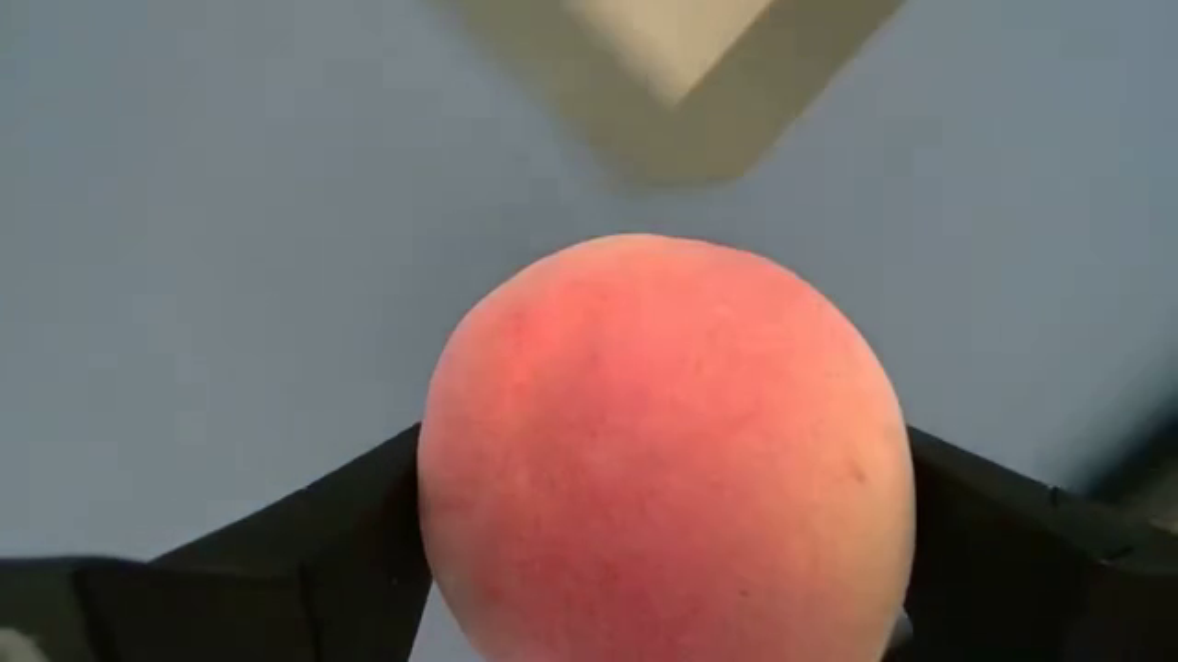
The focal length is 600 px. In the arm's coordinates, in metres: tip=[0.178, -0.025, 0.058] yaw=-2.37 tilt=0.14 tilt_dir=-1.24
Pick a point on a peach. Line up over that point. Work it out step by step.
Peach: pixel (665, 460)
Spot straight below the gripper: (649, 433)
Offset right in the image ≈ -0.004 m
Offset up in the image ≈ 0.012 m (measured in the arm's xy plane; from this camera angle, the point appears below the landing spot)
Image right, in the arm's axes = (cos(yaw), sin(yaw)) = (cos(-2.37), sin(-2.37)) = (-0.717, -0.697)
Image up, in the arm's axes = (-sin(yaw), cos(yaw)) = (0.697, -0.717)
Move = offset right · image right + offset up · image up = -0.004 · (-0.717, -0.697) + 0.012 · (0.697, -0.717) = (0.011, -0.006) m
New position = tip + move = (0.178, -0.025) + (0.011, -0.006) = (0.189, -0.031) m
Distance to move = √(0.011² + (-0.006)²) = 0.013 m
Lined up already (within 0.02 m)? 0.013 < 0.02, so yes
